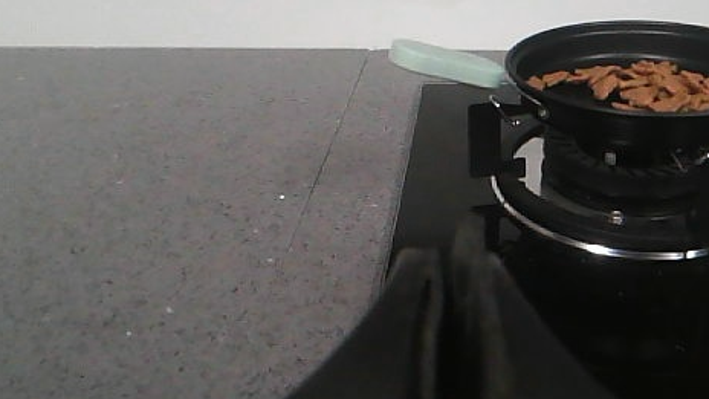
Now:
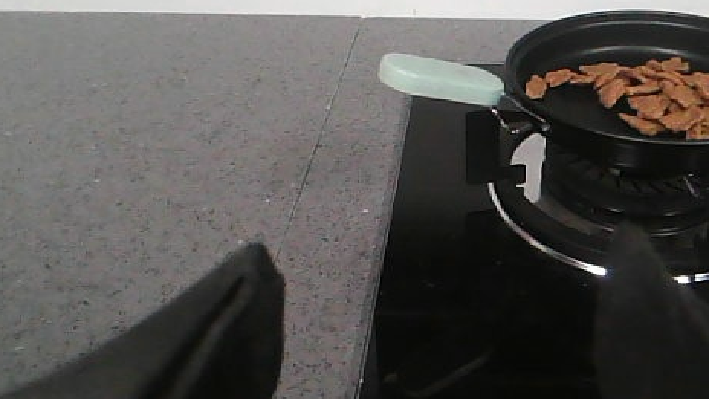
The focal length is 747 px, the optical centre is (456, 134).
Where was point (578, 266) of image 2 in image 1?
[577, 246]
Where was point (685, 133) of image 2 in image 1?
[673, 112]
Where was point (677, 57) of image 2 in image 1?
[666, 61]
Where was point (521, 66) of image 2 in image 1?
[520, 67]
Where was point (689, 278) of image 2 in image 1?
[681, 256]
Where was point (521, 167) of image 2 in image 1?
[522, 160]
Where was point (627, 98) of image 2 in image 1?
[619, 91]
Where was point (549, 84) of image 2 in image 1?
[546, 84]
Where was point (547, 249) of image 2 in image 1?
[548, 232]
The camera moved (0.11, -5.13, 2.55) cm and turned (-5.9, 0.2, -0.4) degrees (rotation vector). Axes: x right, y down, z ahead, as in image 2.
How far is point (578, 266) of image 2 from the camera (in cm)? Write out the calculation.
Same point in image 1: (577, 246)
Lens distortion: small
Corrected for the turn = (577, 246) rotated by (5.9, -0.2, 0.4) degrees = (573, 169)
Disparity in y = 169 - 266 = -97 px
Pixels from centre = 169 - 134 = 35 px
Depth = (focal length · move down - pixels from centre · move ahead) / disparity = (747 · (-5.13) - 35 · 2.55) / (-97) = (-3832.11 - 89.25) / (-97) = -3921.36 / (-97) = 40.4 cm
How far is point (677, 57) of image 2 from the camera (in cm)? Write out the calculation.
Same point in image 1: (666, 61)
Lens distortion: small
Corrected for the turn = (666, 61) rotated by (5.9, -0.2, 0.4) degrees = (667, -16)
Disparity in y = -16 - 57 = -73 px
Pixels from centre = -16 - 134 = -150 px
Depth = (focal length · move down - pixels from centre · move ahead) / disparity = (747 · (-5.13) - (-150) · 2.55) / (-73) = (-3832.11 - (-382.5)) / (-73) = -3449.61 / (-73) = 47.3 cm
